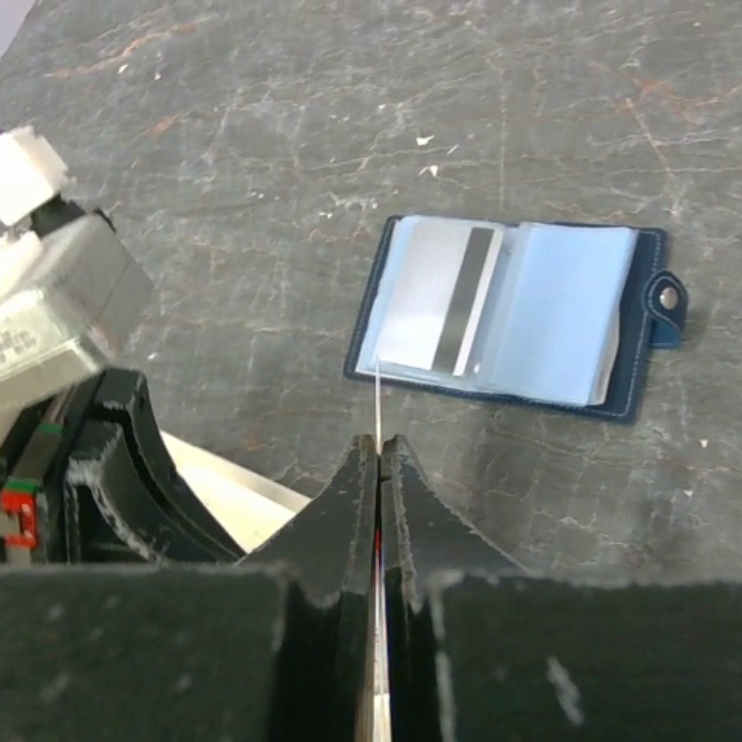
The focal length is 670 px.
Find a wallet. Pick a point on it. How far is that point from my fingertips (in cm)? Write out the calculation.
Where the fingertips would meet: pixel (380, 448), depth: about 15.0 cm
Wallet: pixel (515, 313), depth: about 34.5 cm
Forward = object depth - fingertip depth = 34.5 - 15.0 = 19.5 cm
Right of the fingertips: about 6.7 cm
Down from the fingertips: about -4.8 cm
Distance = sqrt(forward^2 + right^2 + down^2) = sqrt(19.5^2 + 6.7^2 + (-4.8)^2) = 21.2 cm
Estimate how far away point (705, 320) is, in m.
0.32
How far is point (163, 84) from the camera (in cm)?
54.1
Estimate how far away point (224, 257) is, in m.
0.45
